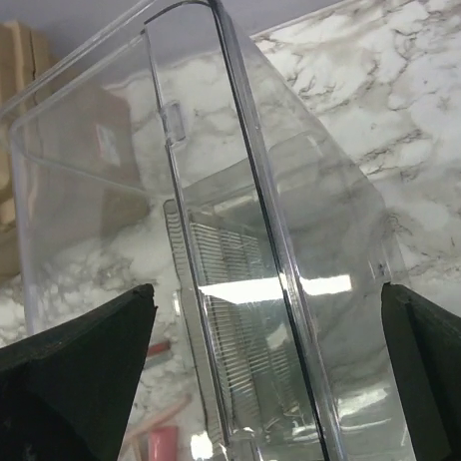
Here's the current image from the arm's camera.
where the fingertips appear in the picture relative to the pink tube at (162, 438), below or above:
Above
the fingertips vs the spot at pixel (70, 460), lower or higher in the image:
Higher
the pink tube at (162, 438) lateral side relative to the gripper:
Left
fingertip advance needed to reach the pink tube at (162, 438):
0.049 m
